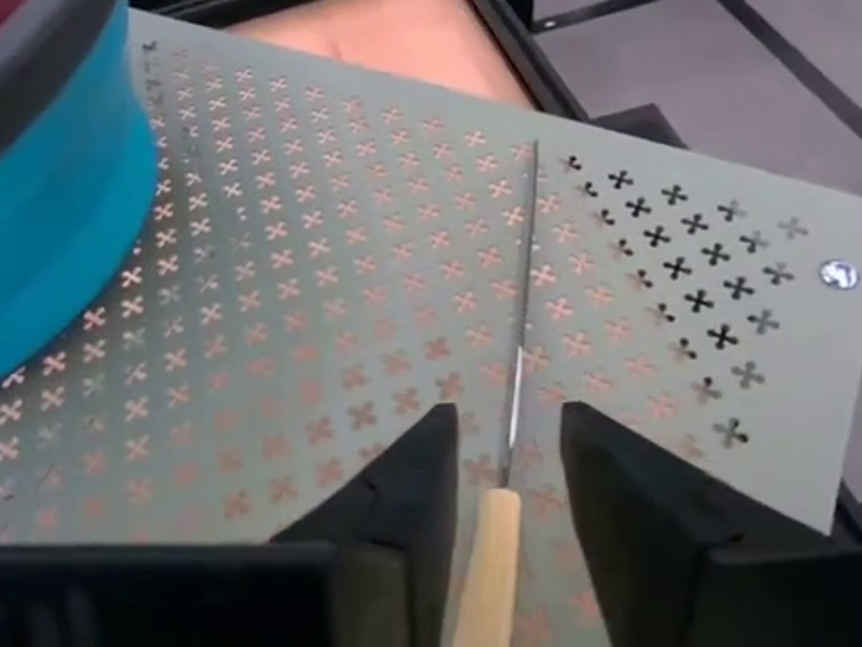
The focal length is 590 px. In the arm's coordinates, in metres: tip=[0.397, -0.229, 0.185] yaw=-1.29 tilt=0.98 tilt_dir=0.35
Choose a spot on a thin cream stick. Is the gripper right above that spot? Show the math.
Thin cream stick: pixel (496, 538)
Spot straight below the gripper: (510, 483)
Offset right in the image ≈ -0.004 m
Offset up in the image ≈ -0.013 m
Image right, in the arm's axes = (cos(yaw), sin(yaw)) = (cos(-1.29), sin(-1.29)) = (0.277, -0.961)
Image up, in the arm's axes = (-sin(yaw), cos(yaw)) = (0.961, 0.277)
Move = offset right × image right + offset up × image up = -0.004 × (0.277, -0.961) + (-0.013) × (0.961, 0.277) = (-0.014, 0.000) m
New position = tip + move = (0.397, -0.229) + (-0.014, 0.000) = (0.383, -0.229) m
Length of the move = √((-0.014)² + 0.000²) = 0.014 m
Lined up (within 0.02 m)? 0.014 < 0.02, so yes
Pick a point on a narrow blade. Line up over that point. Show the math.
Narrow blade: pixel (519, 324)
Spot straight below the gripper: (510, 483)
Offset right in the image ≈ 0.005 m
Offset up in the image ≈ 0.042 m
Image right, in the arm's axes = (cos(yaw), sin(yaw)) = (cos(-1.29), sin(-1.29)) = (0.277, -0.961)
Image up, in the arm's axes = (-sin(yaw), cos(yaw)) = (0.961, 0.277)
Move = offset right × image right + offset up × image up = 0.005 × (0.277, -0.961) + 0.042 × (0.961, 0.277) = (0.042, 0.007) m
New position = tip + move = (0.397, -0.229) + (0.042, 0.007) = (0.439, -0.222) m
Length of the move = √(0.042² + 0.007²) = 0.043 m
Lined up before the move (within 0.02 m)? 0.043 ≥ 0.02, so no
